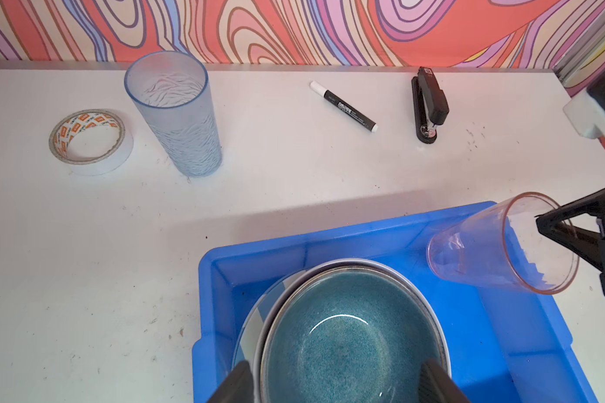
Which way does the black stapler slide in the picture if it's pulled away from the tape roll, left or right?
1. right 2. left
1.
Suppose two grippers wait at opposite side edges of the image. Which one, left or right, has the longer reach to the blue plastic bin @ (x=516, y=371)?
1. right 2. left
2.
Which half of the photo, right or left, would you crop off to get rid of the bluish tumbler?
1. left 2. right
1.
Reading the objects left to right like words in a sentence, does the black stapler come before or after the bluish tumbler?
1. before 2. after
2.
